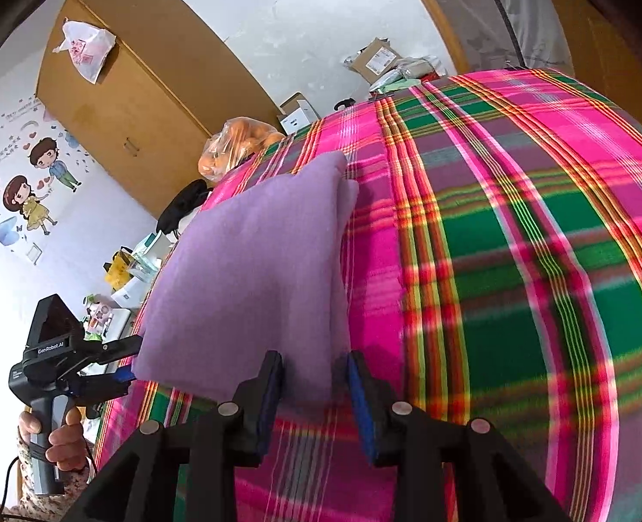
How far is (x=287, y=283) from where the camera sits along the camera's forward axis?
5.32 inches

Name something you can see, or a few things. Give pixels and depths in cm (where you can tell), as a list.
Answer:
- folded purple fleece garment (255, 262): 15.5 cm
- wardrobe (135, 93)

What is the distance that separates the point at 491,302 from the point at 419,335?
4.1cm

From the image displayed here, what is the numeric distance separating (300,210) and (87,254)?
1.556 meters

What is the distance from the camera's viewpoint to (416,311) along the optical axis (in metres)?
0.131

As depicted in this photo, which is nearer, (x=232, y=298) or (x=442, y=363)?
(x=442, y=363)

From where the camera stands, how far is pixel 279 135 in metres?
0.775

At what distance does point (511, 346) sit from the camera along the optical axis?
9.2 centimetres

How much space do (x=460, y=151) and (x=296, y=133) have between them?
37.1 centimetres

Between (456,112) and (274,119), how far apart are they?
1252 mm

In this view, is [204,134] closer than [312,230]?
No

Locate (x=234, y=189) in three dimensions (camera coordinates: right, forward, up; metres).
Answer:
(-0.154, 0.452, 0.132)

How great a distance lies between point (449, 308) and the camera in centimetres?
12.1

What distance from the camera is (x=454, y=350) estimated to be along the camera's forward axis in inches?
4.21

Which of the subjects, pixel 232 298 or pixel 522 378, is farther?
pixel 232 298

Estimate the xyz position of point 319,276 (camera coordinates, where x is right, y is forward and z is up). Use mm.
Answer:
(-1, 128, -7)

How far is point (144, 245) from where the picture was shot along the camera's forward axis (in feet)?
2.472

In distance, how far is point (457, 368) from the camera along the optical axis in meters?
0.101
